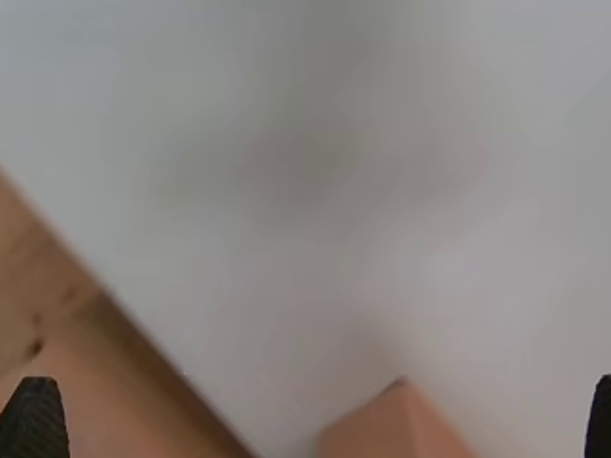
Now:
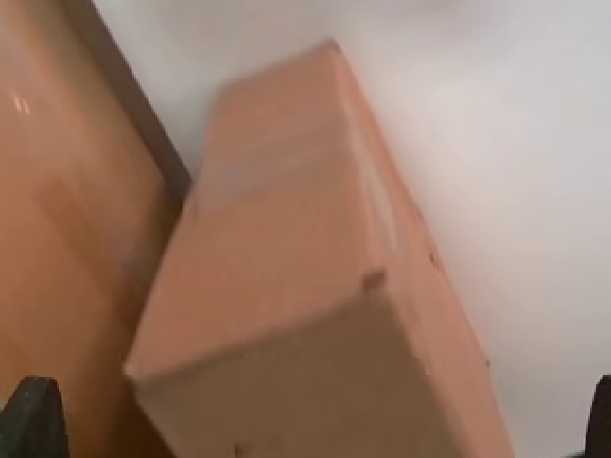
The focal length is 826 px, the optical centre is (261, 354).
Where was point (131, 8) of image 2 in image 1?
[224, 386]
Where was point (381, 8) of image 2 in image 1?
[429, 343]
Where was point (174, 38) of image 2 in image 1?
[264, 401]
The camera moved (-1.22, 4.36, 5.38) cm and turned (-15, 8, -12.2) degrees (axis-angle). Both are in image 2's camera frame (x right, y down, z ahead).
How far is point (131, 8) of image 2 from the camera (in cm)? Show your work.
Same point in image 1: (224, 386)
Lens distortion: small
Without the rotation = (224, 386) rotated by (15, -8, 12.2) degrees = (122, 145)
Shift in y = 145 - 8 = 137 px
Pixels from centre = 145 - 354 = -209 px
Depth = (focal length * move down - pixels from centre * move ahead) / shift = (826 * 4.36 - (-209) * 5.38) / 137 = (3601.36 - (-1124.42)) / 137 = 4725.78 / 137 = 34.5 cm
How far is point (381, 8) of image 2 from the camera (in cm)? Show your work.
Same point in image 1: (429, 343)
Lens distortion: small
Without the rotation = (429, 343) rotated by (15, -8, 12.2) degrees = (337, 149)
Shift in y = 149 - 8 = 141 px
Pixels from centre = 149 - 354 = -205 px
Depth = (focal length * move down - pixels from centre * move ahead) / shift = (826 * 4.36 - (-205) * 5.38) / 141 = (3601.36 - (-1102.9)) / 141 = 4704.26 / 141 = 33.4 cm
